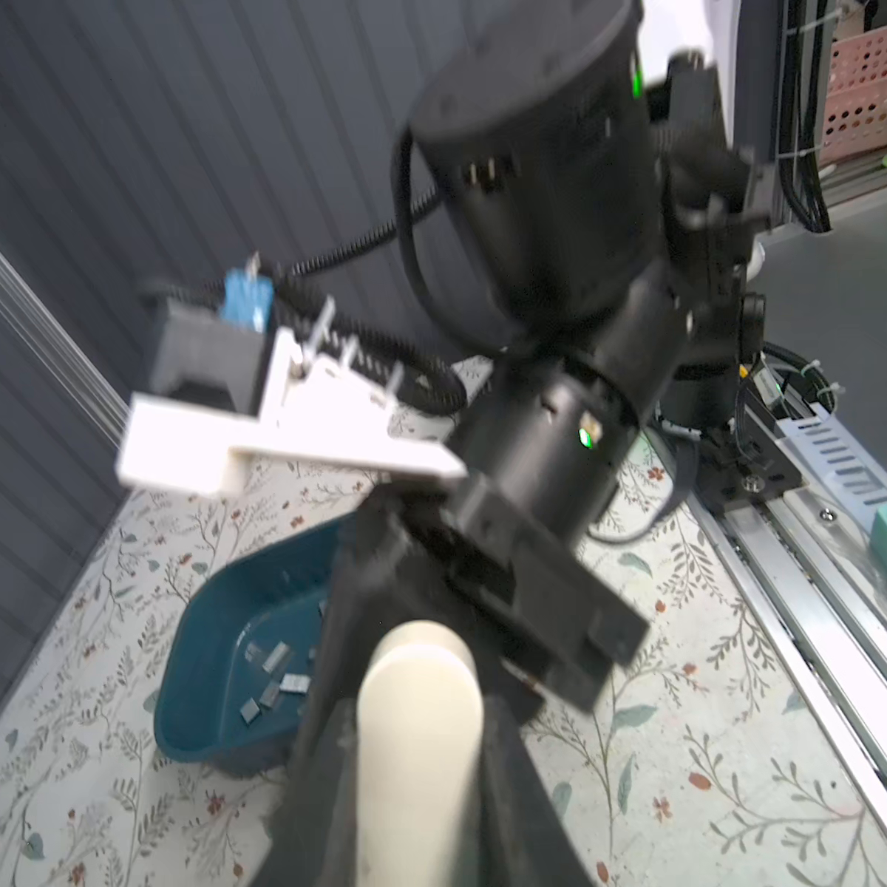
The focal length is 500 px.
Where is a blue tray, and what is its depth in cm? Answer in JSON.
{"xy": [255, 605], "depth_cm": 47.8}
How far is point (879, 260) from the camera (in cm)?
53.3
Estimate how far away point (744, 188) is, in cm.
17.7
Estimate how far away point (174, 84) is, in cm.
56.7
